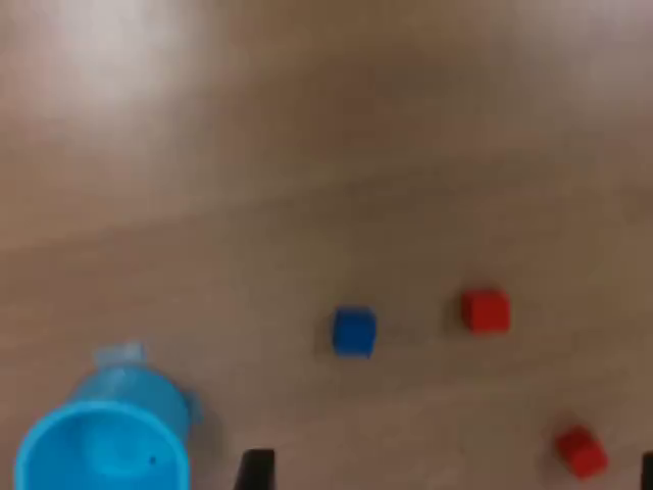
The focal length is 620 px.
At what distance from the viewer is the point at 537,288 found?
0.449 m

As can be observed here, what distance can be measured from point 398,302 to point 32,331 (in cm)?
24.9

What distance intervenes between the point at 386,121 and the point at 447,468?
0.262 m

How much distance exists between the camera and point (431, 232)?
0.433 m

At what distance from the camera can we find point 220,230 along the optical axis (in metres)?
0.418

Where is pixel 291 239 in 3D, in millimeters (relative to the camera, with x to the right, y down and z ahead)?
(-23, -5, 424)

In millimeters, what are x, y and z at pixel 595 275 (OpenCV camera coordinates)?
(194, 20, 452)

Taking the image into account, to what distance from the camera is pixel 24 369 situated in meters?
0.425

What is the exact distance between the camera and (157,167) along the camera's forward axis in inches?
15.97

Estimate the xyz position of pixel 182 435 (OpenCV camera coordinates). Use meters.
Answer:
(-0.088, 0.116, 0.385)

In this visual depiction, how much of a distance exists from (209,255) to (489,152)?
0.202 m

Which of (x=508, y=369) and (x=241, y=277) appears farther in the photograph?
(x=508, y=369)

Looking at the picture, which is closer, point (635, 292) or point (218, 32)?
point (218, 32)

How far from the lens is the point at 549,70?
16.42 inches

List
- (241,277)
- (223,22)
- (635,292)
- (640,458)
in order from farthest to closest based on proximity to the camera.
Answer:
(640,458), (635,292), (241,277), (223,22)

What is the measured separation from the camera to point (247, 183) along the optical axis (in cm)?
41.3

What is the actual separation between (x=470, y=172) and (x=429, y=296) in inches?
3.61

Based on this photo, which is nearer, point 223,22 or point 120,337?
point 223,22

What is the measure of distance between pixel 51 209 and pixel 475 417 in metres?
0.331

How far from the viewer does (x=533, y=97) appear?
42.0 centimetres

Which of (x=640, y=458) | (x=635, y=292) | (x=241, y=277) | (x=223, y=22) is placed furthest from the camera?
(x=640, y=458)

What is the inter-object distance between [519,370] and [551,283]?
0.225ft

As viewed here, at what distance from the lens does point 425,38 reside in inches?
15.95
